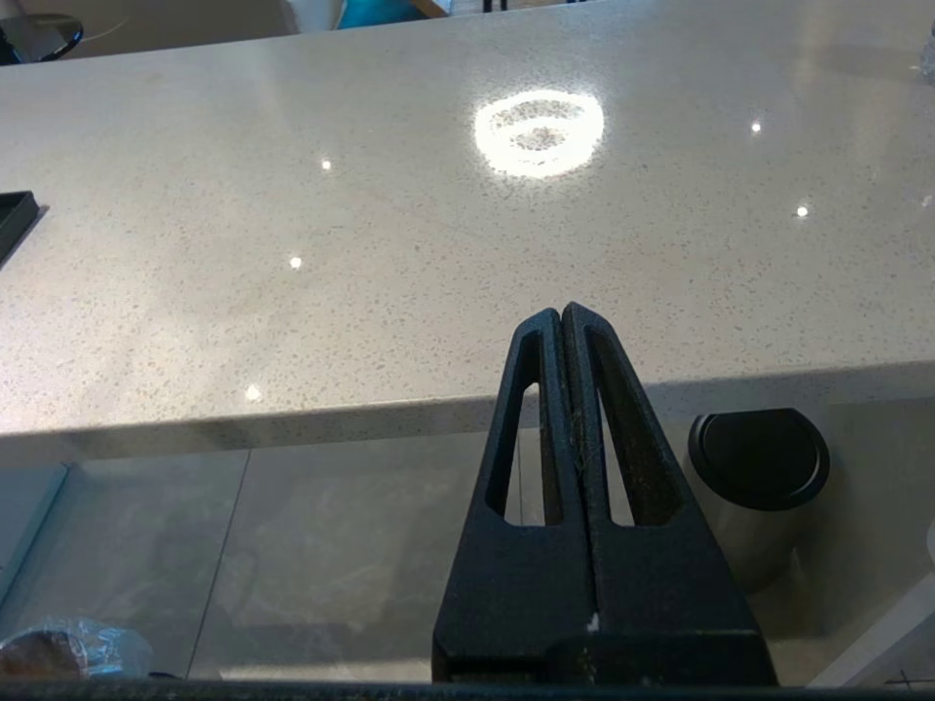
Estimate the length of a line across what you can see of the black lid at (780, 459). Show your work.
Actual span ≈ 19.5 cm
Edges: (694, 467), (828, 455)
Span in pixels = √((828 - 694)² + (467 - 455)²) = 135 px
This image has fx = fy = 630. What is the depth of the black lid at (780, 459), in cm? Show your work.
Depth = focal length × actual span / span in pixels = 630 × 19.5 / 135 = 91.0 cm
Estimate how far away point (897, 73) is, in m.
0.585
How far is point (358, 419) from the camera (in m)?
0.389
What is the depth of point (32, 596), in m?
1.177
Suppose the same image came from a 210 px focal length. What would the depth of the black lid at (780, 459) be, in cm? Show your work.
Depth = focal length × actual span / span in pixels = 210 × 19.5 / 135 = 30.3 cm
